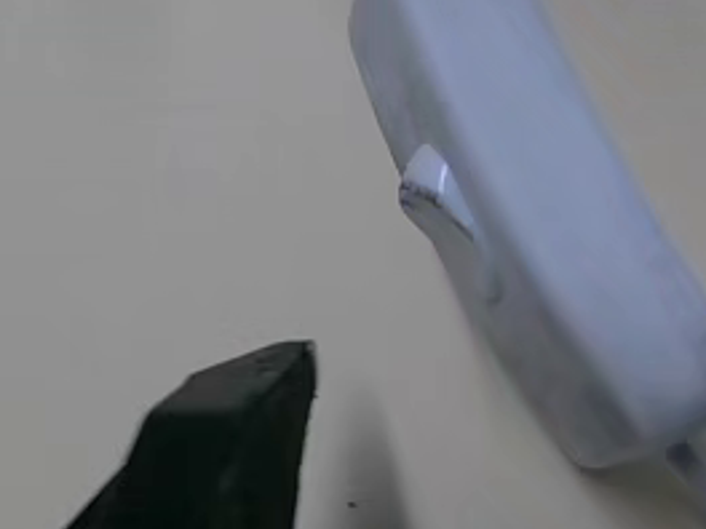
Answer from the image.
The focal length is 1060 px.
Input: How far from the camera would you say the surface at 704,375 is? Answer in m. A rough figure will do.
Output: roughly 0.09 metres
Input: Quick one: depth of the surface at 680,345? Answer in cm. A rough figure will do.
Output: roughly 9 centimetres
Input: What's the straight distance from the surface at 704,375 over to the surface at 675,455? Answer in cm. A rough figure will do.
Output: roughly 2 centimetres
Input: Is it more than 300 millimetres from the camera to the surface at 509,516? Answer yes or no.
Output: no
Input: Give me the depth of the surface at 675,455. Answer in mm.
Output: roughly 110 millimetres
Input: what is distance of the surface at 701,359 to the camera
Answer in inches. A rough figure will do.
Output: roughly 4 inches
